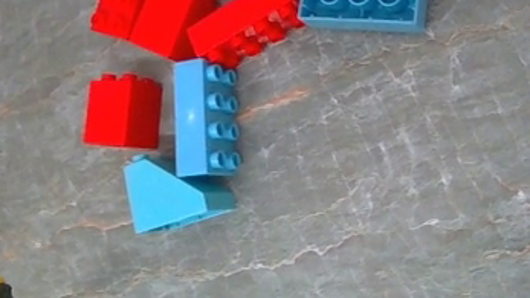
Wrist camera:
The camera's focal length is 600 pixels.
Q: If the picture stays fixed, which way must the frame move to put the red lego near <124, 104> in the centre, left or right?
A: left
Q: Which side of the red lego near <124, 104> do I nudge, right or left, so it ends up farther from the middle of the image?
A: right
